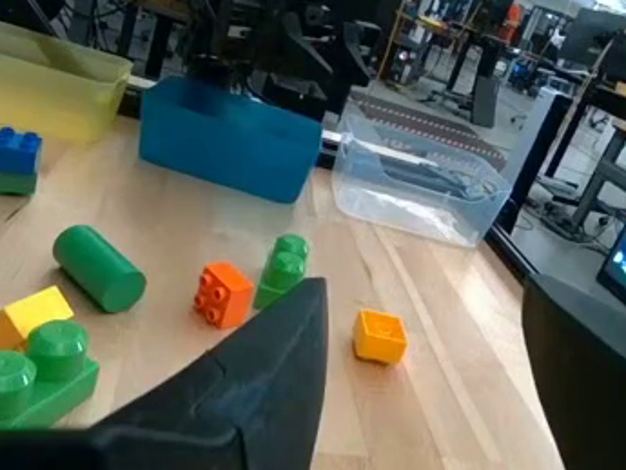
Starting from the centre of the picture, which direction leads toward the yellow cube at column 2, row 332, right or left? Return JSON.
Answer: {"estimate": "left"}
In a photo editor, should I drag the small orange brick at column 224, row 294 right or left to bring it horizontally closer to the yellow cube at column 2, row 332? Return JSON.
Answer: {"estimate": "left"}
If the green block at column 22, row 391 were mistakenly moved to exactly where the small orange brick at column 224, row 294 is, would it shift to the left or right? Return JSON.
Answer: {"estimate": "right"}
